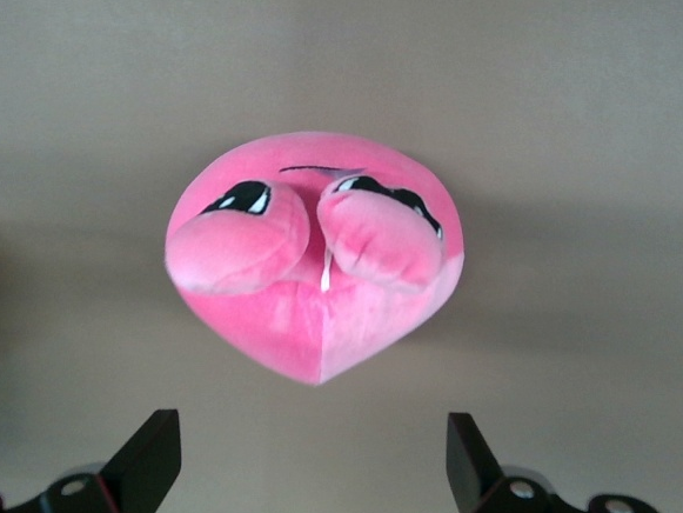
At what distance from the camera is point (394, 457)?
0.42 m

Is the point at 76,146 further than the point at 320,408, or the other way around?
the point at 320,408

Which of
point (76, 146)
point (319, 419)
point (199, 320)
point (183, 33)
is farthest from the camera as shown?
point (319, 419)

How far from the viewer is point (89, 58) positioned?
1.067 ft

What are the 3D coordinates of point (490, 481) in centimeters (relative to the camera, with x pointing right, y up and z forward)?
(3.7, -5.6, 11.2)

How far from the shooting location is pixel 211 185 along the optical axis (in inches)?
9.95

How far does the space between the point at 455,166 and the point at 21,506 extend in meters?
0.31

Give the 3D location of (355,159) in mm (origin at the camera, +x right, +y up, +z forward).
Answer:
(7, 50, 235)

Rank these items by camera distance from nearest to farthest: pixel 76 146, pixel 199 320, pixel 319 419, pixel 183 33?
pixel 183 33 → pixel 76 146 → pixel 199 320 → pixel 319 419

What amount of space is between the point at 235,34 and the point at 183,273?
0.719 feet

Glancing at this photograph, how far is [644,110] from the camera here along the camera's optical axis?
0.32 metres

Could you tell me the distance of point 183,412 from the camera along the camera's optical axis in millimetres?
415

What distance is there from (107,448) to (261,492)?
15.2cm

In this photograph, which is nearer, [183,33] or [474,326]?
[183,33]

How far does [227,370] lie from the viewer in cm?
39.9

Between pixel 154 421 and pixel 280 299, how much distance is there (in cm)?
9.2

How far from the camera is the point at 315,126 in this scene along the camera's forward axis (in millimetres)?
334

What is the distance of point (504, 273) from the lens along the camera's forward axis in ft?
1.19

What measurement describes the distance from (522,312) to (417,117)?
0.18m

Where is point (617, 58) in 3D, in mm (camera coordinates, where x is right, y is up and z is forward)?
(193, 138, 312)

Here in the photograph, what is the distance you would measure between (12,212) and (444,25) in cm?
35.9

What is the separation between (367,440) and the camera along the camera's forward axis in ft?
1.37

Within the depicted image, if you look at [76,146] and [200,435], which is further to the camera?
[200,435]
